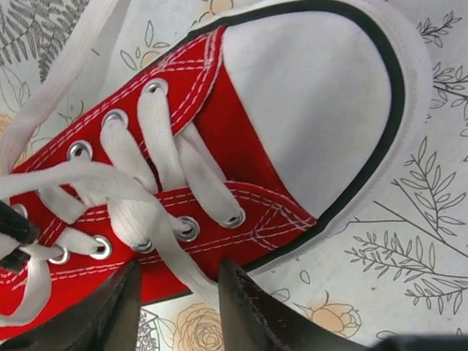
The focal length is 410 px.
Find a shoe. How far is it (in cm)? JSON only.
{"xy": [227, 158], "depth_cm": 13.1}
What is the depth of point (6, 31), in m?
0.201
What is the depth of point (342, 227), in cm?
16.2
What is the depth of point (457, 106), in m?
0.140
